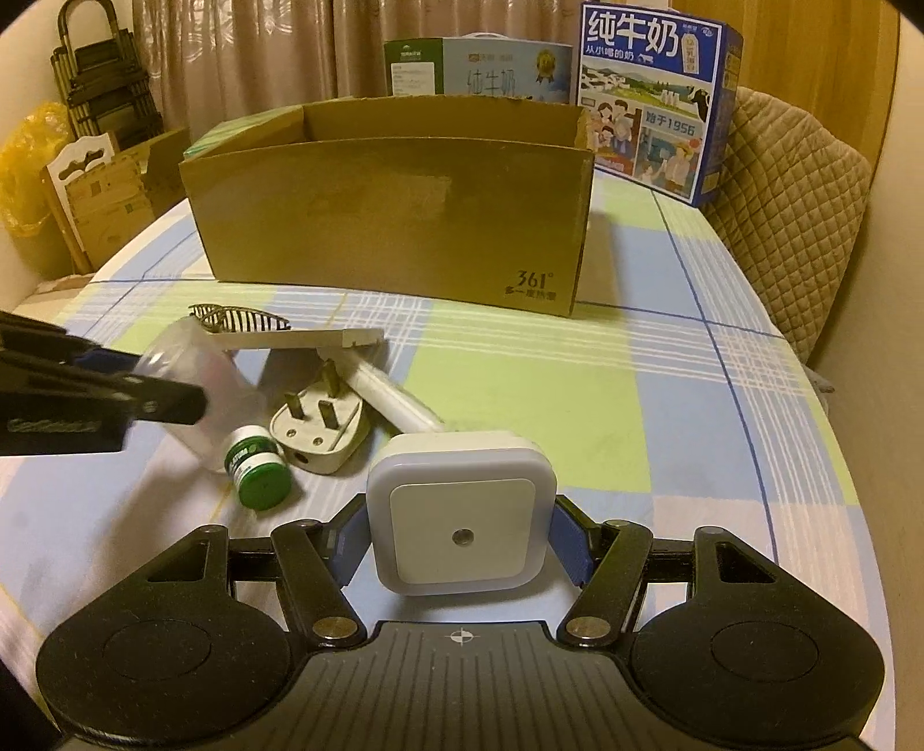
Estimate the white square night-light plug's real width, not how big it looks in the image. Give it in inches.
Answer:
2.2 inches
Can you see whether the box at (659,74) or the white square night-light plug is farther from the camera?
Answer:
the box
